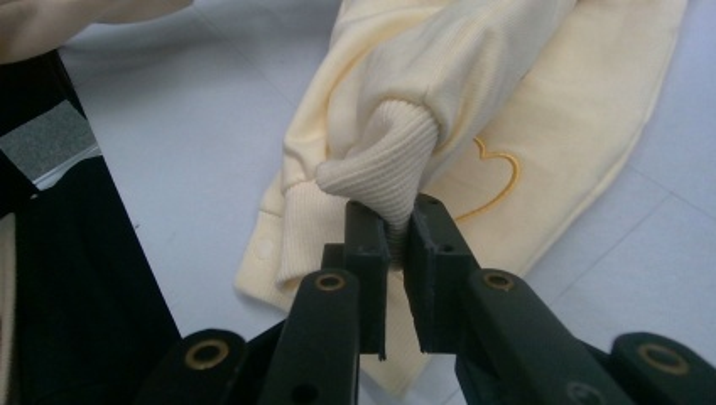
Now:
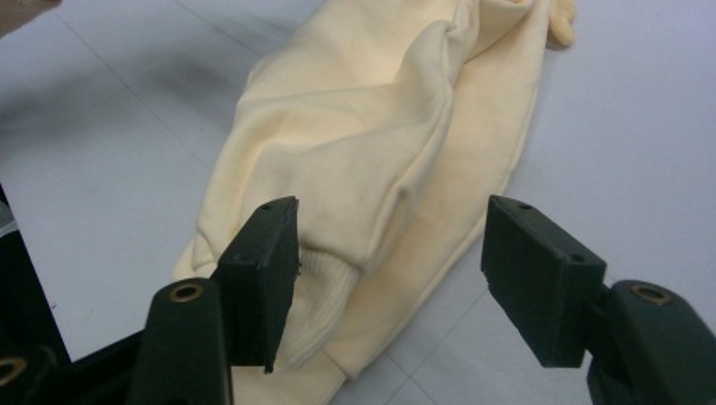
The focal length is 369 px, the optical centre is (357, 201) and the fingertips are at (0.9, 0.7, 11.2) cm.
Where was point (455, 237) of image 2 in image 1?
[580, 190]
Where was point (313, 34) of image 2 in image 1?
out of view
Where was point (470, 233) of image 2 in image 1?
[596, 188]
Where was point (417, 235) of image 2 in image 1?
[537, 184]
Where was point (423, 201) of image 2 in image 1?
[539, 148]
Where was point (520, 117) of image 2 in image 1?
[657, 65]
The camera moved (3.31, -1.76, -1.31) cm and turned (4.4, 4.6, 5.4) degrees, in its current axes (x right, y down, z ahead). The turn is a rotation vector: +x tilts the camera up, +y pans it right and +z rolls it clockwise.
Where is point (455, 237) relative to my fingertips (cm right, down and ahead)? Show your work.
Same point in image 1: (580, 190)
Lens distortion: small
Corrected for the turn = (580, 190) rotated by (-4.4, -4.6, -5.4) degrees = (540, 200)
Parallax in x = 540 - 455 = 85 px
Pixels from centre = 540 - 357 = 183 px
Depth = (focal length × move right - pixels from centre × move ahead) / parallax = (369 × 3.31 - 183 × (-1.31)) / 85 = (1221.39 - (-239.73)) / 85 = 1461.12 / 85 = 17.2 cm
Right of the camera = (x - centre x) × depth / focal length = (455 - 357) × 17.2 / 369 = 4.6 cm
Down from the camera = (y - centre y) × depth / focal length = (237 - 201) × 17.2 / 369 = 1.7 cm
Offset = (right, down, depth) - fingertips = (4.6, 1.7, 17.2) - (0.9, 0.7, 11.2) = (3.7, 1.0, 6.0) cm
If I closed now, would that point be between the fingertips? no
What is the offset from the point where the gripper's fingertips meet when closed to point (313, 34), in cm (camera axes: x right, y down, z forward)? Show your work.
Same point in image 1: out of view, so can't triangulate
Depth by eye ≈ 22.4 cm
Right of the camera ≈ -2.7 cm
Down from the camera ≈ -10.3 cm
Offset = (right, down, depth) - fingertips = (-2.7, -10.3, 22.4) - (0.9, 0.7, 11.2) = (-3.6, -11.0, 11.2) cm
If I closed now, would that point be between the fingertips? no
